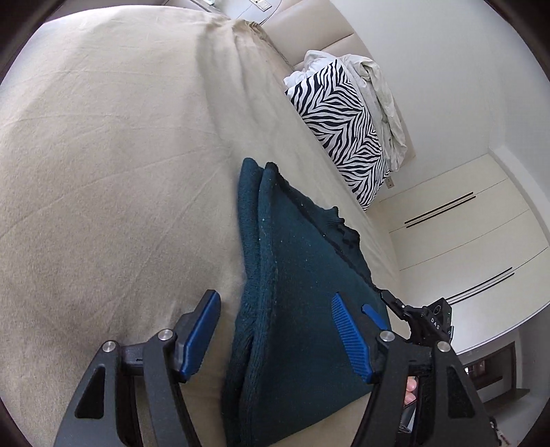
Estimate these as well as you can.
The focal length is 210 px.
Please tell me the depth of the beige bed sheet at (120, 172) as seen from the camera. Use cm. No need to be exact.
9 cm
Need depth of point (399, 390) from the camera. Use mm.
45 mm
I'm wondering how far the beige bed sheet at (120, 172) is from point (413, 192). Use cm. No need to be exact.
286 cm
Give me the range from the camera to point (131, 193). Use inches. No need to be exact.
4 in
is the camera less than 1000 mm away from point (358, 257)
Yes
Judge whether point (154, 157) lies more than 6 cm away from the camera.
Yes
